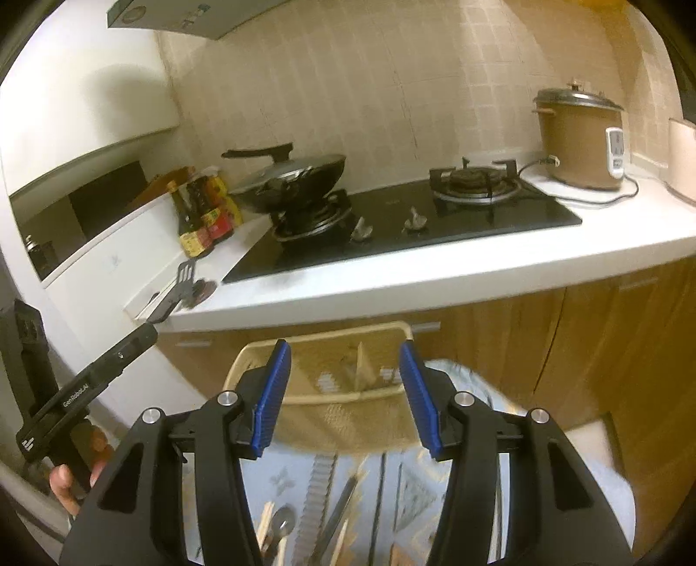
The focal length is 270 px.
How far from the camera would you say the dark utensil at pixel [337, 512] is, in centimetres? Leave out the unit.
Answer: 22.0
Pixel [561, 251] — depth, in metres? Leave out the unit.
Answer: 0.293
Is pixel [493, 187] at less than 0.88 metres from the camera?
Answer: Yep
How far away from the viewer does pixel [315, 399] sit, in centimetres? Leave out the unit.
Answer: 20.2
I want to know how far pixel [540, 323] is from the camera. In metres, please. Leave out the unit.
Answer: 0.373
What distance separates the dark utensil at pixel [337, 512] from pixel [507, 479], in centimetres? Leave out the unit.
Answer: 18.9
